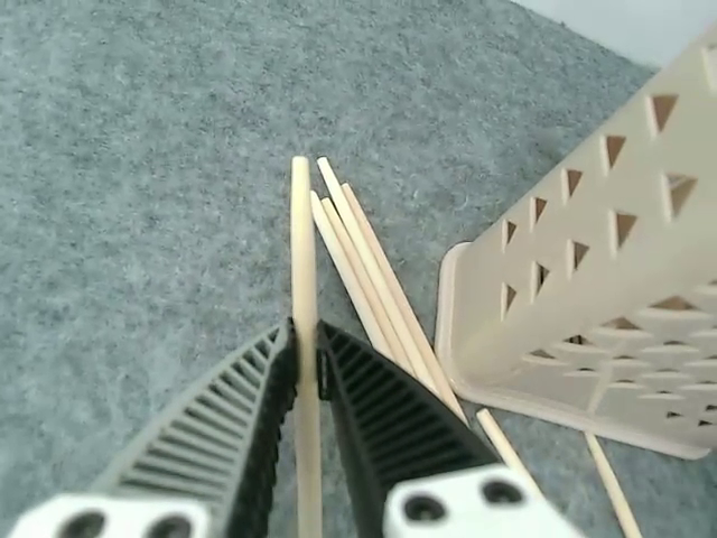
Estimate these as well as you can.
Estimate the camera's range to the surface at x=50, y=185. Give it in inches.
It's roughly 6.9 inches from the lens.
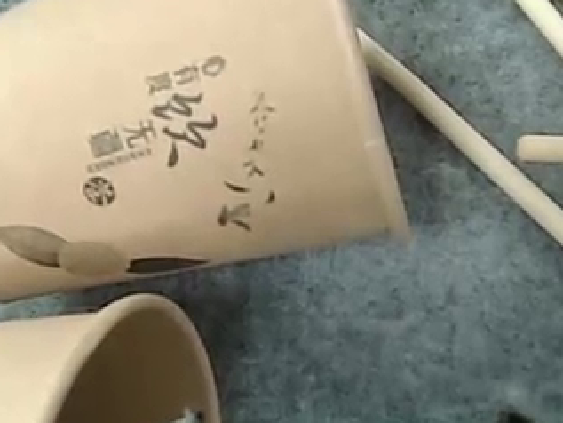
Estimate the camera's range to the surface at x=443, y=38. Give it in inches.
It's roughly 7.5 inches from the lens.
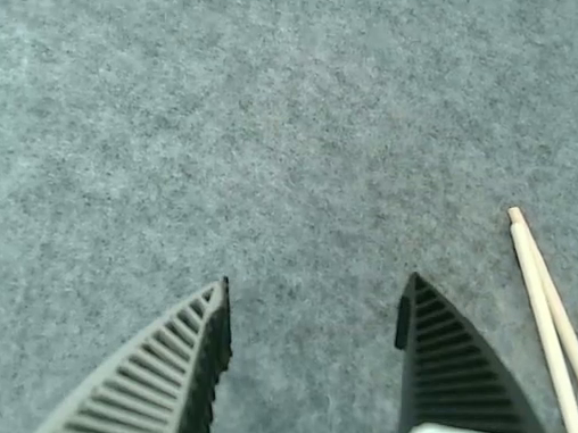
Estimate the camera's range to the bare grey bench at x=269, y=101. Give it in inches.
It's roughly 7.4 inches from the lens.
